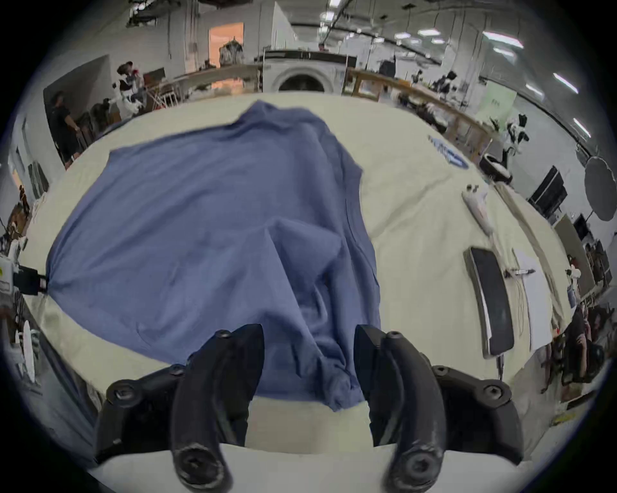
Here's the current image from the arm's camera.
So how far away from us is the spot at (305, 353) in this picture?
I'd say 0.132 metres.
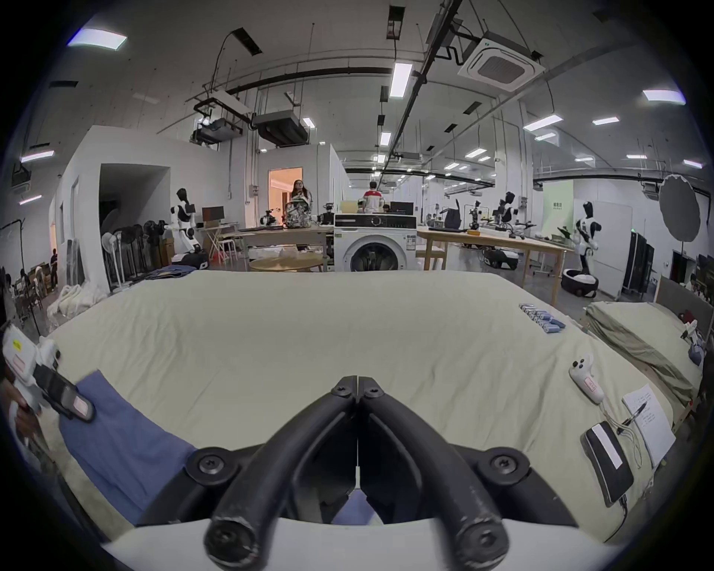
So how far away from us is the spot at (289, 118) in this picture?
I'd say 3.945 metres.
